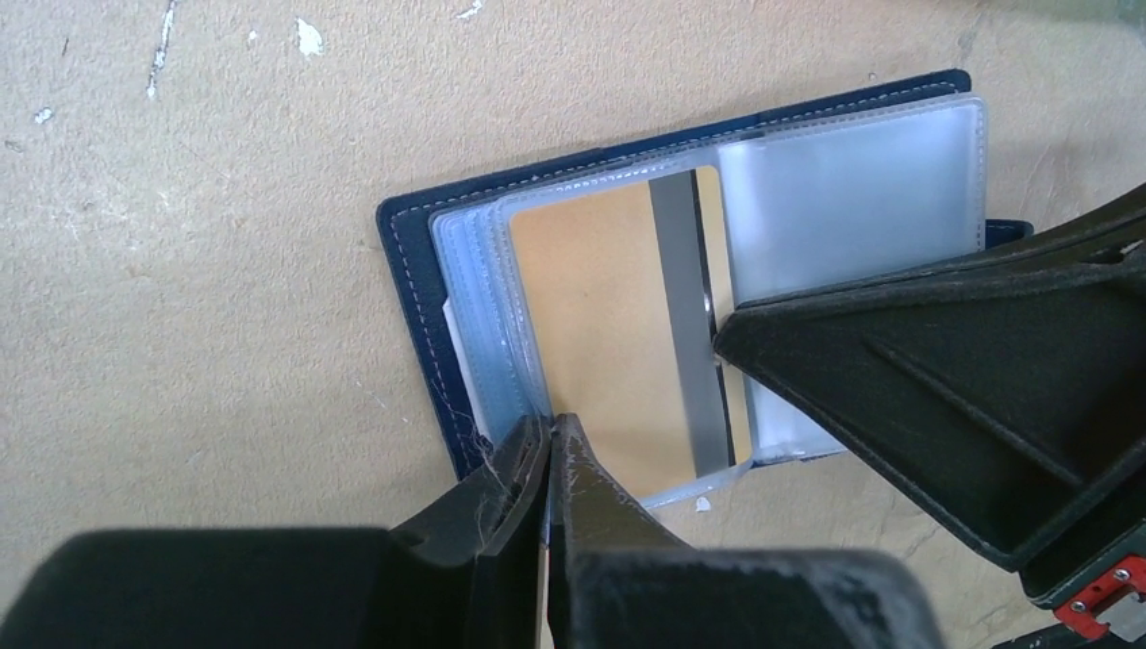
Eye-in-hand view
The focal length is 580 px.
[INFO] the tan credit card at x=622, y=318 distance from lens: 0.15 m
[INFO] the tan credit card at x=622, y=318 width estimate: 0.05 m
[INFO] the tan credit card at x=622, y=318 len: 0.08 m
